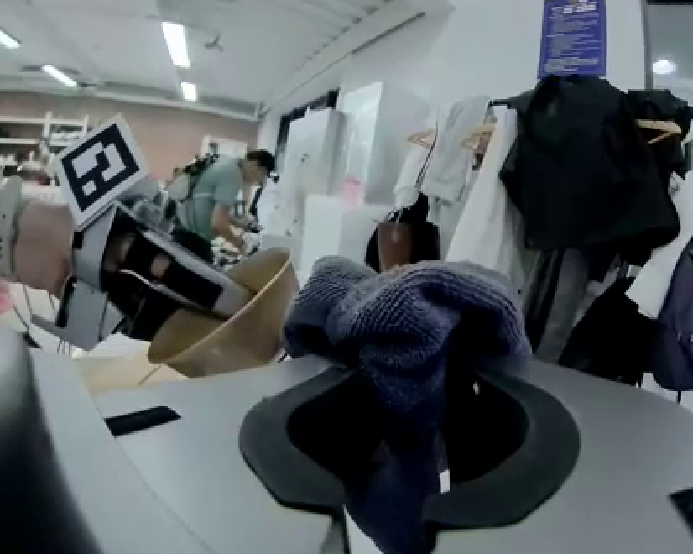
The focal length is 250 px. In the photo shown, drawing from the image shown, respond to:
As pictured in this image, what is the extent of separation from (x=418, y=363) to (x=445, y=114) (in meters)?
1.096

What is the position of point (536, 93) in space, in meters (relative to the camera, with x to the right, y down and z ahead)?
(0.520, -0.510, 0.459)

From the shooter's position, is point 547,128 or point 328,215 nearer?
point 547,128

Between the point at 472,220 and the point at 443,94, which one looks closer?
the point at 472,220

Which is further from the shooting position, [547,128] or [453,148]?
[453,148]

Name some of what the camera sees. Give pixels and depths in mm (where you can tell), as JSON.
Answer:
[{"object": "cloth", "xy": [405, 343], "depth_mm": 77}, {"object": "bowl", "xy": [229, 318]}]

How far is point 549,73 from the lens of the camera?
584 millimetres

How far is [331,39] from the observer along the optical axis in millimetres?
2023

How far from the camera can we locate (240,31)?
1959mm

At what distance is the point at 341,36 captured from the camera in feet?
6.332

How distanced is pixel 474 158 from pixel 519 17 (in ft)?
2.833

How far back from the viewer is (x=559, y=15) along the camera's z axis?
1.476ft

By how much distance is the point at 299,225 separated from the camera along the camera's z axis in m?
1.924

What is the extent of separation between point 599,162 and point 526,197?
19.7 centimetres

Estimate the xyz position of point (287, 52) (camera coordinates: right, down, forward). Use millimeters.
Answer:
(-895, -2638, 2418)

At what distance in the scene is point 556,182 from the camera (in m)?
0.423

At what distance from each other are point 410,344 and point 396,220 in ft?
3.543

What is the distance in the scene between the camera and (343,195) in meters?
1.269
